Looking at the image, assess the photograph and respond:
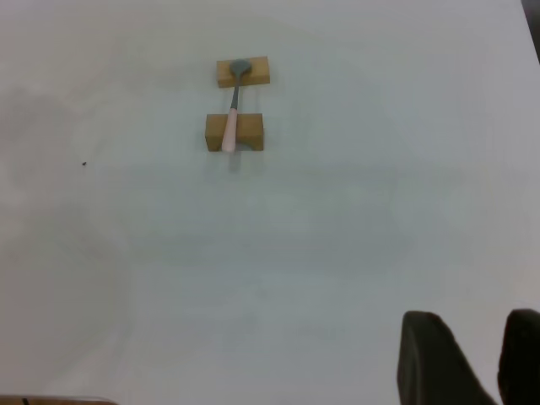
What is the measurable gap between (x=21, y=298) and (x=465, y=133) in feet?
1.550

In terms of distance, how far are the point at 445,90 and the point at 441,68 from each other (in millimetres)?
32

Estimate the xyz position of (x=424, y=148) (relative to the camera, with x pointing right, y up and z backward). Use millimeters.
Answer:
(168, 61, -545)

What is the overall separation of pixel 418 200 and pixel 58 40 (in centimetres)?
45.7

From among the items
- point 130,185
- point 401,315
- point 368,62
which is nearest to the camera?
point 401,315

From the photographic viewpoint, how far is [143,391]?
43.4 cm

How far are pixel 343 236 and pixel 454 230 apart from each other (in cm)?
10.7

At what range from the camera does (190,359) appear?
1.463 ft

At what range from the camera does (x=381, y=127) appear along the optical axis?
21.98 inches

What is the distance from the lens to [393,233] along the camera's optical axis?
0.499 metres

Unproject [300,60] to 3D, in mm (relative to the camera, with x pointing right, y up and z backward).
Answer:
(41, 172, -604)

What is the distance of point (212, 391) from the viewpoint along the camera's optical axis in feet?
1.422

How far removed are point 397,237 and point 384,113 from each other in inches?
5.91

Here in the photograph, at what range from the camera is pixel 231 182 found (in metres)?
0.528

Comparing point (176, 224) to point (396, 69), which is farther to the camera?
point (396, 69)

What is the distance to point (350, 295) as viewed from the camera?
1.544 feet

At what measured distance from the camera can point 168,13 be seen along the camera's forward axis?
64.2cm

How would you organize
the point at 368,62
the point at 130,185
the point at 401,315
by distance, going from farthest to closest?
1. the point at 368,62
2. the point at 130,185
3. the point at 401,315

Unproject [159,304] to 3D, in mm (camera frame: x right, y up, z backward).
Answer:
(-98, -89, -469)

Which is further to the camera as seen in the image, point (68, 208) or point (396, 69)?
point (396, 69)

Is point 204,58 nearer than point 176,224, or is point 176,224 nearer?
point 176,224

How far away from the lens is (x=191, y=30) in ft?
2.060

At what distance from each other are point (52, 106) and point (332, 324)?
15.16 inches
